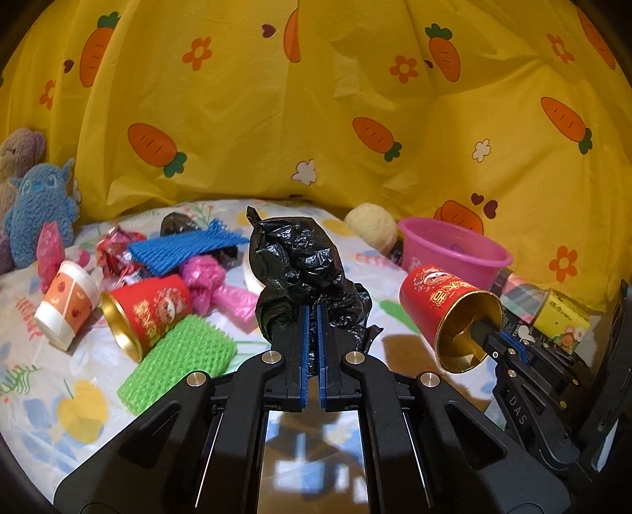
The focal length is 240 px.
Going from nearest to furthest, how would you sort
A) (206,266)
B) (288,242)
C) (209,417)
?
(209,417) → (288,242) → (206,266)

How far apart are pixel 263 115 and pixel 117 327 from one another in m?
0.426

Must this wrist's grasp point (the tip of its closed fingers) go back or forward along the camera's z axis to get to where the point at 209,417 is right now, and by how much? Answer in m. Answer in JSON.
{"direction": "back", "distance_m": 0.077}

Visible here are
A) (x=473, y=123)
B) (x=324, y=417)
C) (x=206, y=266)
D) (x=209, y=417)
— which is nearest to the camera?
(x=209, y=417)

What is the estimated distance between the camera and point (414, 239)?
361mm

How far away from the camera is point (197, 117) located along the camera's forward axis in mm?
404

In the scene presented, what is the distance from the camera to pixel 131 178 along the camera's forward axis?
397 mm

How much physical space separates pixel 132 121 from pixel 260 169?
0.323 m

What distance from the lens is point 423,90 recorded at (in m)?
0.521

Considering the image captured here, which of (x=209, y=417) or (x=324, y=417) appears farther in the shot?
(x=324, y=417)

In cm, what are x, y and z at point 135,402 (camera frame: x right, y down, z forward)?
(-12.2, 10.3, 10.6)

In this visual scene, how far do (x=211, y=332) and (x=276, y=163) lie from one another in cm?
37.9

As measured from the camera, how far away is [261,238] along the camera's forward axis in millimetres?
124

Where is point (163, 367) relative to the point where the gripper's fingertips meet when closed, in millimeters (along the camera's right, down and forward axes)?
(-116, 54, 14)

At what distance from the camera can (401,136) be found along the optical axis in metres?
0.607

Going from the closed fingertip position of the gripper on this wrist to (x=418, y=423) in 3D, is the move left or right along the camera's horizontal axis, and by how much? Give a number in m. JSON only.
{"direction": "right", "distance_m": 0.030}

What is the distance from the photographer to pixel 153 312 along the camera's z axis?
17.3cm

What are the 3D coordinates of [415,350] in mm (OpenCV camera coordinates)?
(119, 114, 245)

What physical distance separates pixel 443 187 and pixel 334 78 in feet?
1.380

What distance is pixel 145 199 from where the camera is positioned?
42.9 centimetres

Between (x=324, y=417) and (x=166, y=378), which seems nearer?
(x=166, y=378)

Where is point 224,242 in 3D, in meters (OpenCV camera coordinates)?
(-0.119, -0.014, 0.311)

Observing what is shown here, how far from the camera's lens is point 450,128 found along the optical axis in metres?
0.544

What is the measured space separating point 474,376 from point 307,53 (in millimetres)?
646

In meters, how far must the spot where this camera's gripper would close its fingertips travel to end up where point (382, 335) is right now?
0.168

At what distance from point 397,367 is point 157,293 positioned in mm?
249
